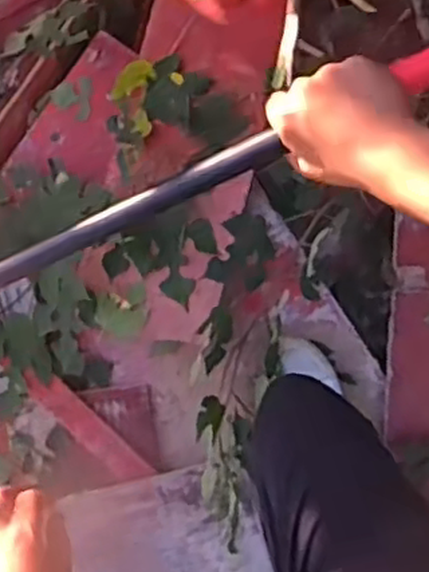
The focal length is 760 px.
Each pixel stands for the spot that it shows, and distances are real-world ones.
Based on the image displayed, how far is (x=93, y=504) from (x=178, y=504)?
5.93 inches

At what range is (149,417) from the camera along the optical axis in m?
1.422

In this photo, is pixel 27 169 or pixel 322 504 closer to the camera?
pixel 322 504

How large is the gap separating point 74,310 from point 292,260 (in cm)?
39.7

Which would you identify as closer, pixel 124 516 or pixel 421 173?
pixel 421 173

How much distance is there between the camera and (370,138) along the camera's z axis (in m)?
0.573

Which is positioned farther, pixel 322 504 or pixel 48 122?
pixel 48 122

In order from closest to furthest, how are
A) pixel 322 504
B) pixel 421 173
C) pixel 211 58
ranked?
1. pixel 421 173
2. pixel 322 504
3. pixel 211 58

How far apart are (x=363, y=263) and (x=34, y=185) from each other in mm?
625

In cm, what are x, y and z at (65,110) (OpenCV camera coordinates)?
(-29.0, -34.1, 142.5)

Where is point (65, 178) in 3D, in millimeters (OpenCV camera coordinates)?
(-275, -197, 1361)

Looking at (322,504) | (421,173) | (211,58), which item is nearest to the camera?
(421,173)

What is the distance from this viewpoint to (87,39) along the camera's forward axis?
141.2 cm

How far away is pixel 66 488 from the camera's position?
4.543 ft

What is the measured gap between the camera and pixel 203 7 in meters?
1.363

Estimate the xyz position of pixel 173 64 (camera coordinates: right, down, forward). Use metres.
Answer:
(-0.075, -0.412, 1.378)

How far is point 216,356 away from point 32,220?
400 millimetres

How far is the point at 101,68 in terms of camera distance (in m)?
1.420

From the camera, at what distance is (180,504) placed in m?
1.386

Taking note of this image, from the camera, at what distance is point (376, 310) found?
1428 mm

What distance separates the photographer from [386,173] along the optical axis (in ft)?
1.867

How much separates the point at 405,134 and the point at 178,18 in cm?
93.5

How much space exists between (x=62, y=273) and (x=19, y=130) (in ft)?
1.118
